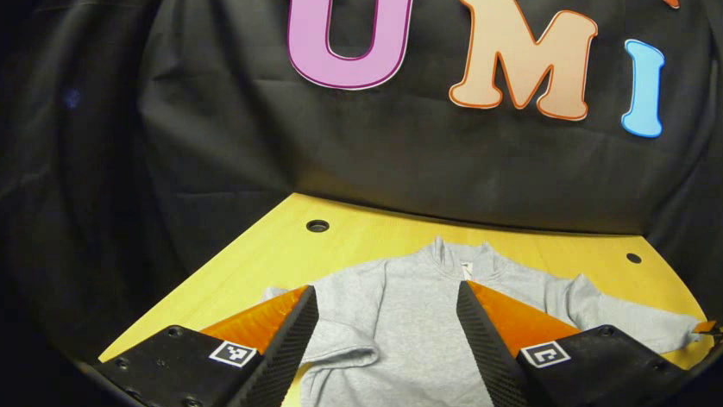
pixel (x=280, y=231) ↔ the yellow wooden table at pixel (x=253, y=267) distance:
127 mm
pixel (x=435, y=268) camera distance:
465 mm
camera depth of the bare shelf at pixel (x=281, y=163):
not in this picture
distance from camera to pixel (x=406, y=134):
545 mm
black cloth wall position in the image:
(x=228, y=138)
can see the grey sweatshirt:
yep
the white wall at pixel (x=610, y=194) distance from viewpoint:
can't see any white wall
